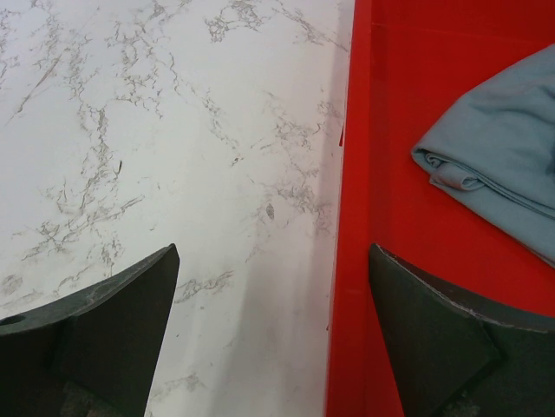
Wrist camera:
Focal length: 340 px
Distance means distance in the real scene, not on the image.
Between pixel (548, 192) and pixel (524, 168), how far is it? 0.022m
Please report the distance between the lens and pixel (548, 192). 0.239m
What's the as-the-crow-flies distance from pixel (553, 231) to pixel (28, 100)? 0.440m
How far back from the lens is pixel (524, 168)? 0.245m
From this vantage point, how far off is pixel (185, 109)? 0.305m
Is it the case that pixel (280, 110) is closer to the camera than pixel (116, 360)? Return a boolean. false
